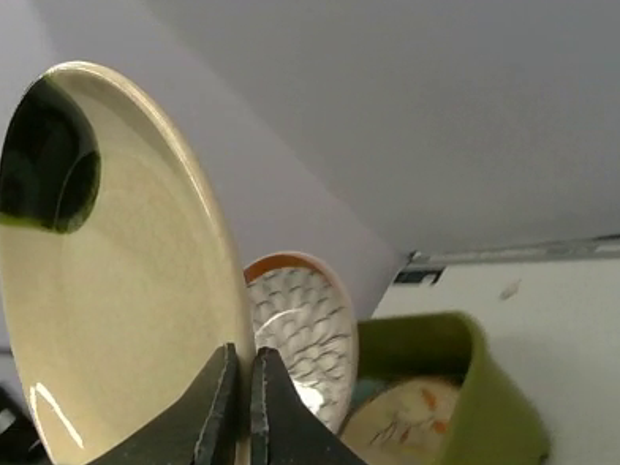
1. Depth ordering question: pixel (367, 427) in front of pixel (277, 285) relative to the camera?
no
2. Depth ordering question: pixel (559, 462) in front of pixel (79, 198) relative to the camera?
no
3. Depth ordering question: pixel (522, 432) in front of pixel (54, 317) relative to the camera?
no
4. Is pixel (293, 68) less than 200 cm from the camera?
yes
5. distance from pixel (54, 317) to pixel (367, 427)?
roughly 56.0 cm
